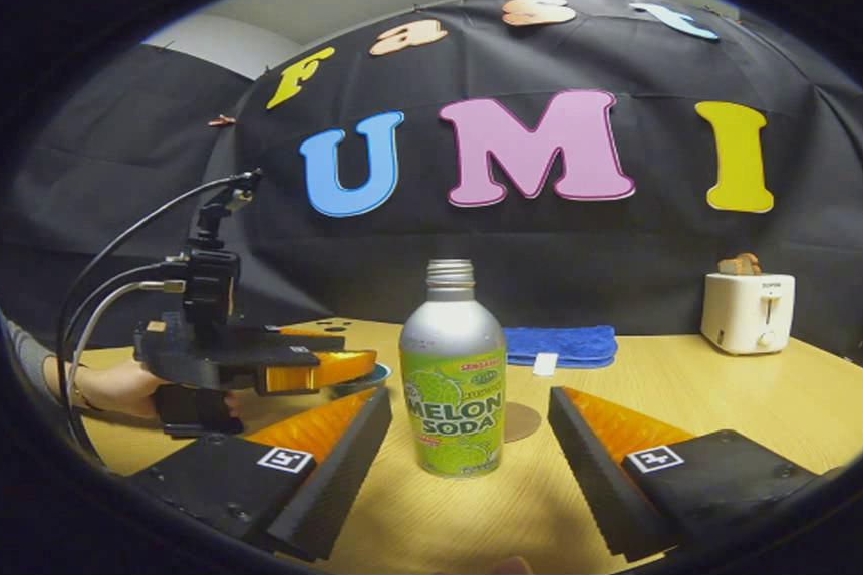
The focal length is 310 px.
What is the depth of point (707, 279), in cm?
47.5
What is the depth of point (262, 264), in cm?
67.7
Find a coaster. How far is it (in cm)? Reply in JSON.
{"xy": [520, 415], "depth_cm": 28.3}
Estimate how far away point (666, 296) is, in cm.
51.9
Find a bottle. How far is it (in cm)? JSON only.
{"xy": [453, 337], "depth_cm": 16.9}
